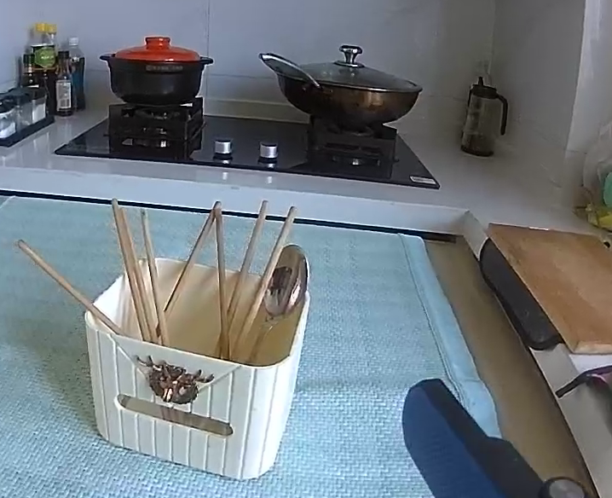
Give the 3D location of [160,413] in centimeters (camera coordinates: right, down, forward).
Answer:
(-10.8, 12.9, 38.1)

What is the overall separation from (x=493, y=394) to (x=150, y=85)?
2.859ft

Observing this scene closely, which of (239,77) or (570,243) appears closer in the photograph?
(570,243)

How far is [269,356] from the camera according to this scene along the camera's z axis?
0.426 metres

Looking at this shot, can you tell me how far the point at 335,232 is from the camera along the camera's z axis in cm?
86.8

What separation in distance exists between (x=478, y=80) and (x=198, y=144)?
0.802 m

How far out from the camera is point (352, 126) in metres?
1.058

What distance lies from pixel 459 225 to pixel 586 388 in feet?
1.545

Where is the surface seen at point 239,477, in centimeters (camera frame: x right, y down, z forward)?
(-4.7, 18.7, 39.8)

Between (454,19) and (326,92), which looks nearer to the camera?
(326,92)

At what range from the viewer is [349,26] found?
4.226 ft

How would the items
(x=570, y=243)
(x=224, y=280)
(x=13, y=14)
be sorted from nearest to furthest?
1. (x=224, y=280)
2. (x=570, y=243)
3. (x=13, y=14)

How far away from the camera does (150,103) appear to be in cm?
105.2

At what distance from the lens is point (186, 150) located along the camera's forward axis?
1015mm

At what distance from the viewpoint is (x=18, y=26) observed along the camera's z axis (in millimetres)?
1097

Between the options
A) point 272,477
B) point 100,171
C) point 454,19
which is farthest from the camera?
point 454,19

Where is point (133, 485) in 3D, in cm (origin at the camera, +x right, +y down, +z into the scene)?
(-12.8, 19.0, 37.0)

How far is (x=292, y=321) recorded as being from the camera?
422 millimetres

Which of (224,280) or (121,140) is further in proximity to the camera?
(121,140)

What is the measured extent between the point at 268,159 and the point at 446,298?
0.456 m

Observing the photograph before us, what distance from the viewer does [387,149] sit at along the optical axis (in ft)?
3.539

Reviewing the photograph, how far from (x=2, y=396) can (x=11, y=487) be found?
117mm

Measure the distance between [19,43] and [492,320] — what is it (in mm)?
1238
